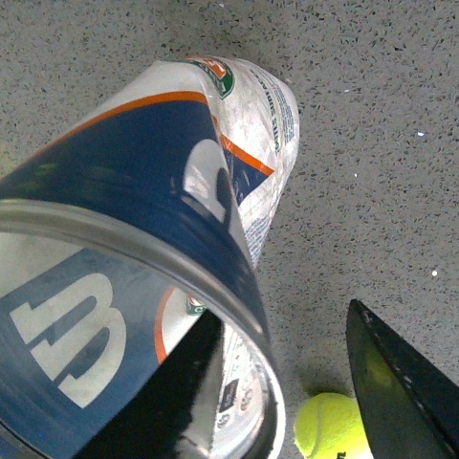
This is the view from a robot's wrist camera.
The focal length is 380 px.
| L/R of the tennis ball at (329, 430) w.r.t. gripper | right |
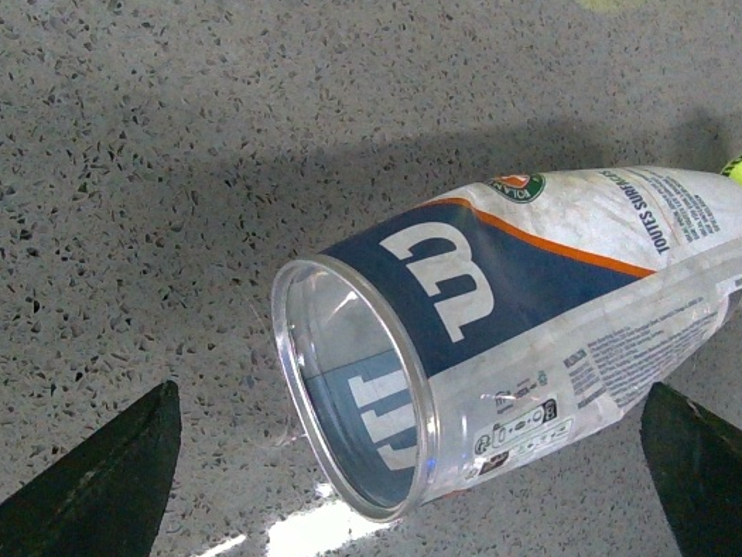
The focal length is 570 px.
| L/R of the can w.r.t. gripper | right |
